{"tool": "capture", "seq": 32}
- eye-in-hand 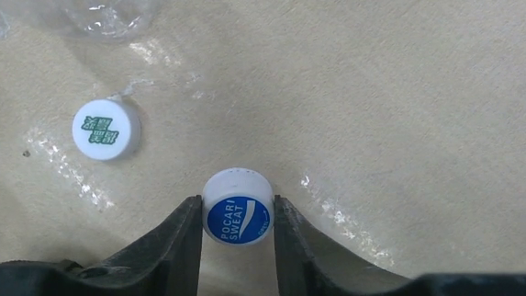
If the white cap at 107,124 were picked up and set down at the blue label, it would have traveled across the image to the right.
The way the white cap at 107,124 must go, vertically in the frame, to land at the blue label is down.
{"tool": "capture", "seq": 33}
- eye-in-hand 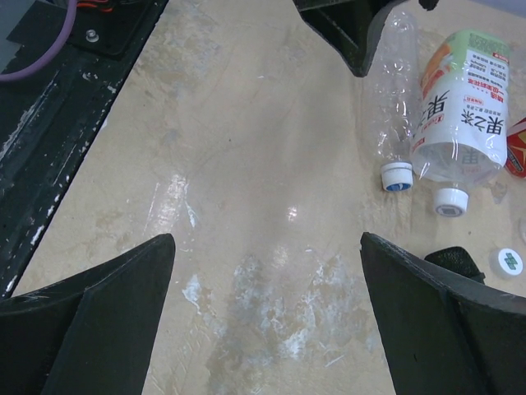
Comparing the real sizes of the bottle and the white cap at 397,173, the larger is the bottle.
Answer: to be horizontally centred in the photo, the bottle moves left.
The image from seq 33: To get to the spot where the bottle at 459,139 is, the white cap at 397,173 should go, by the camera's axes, 2.0 inches to the right, 1.2 inches up and 0.9 inches back.
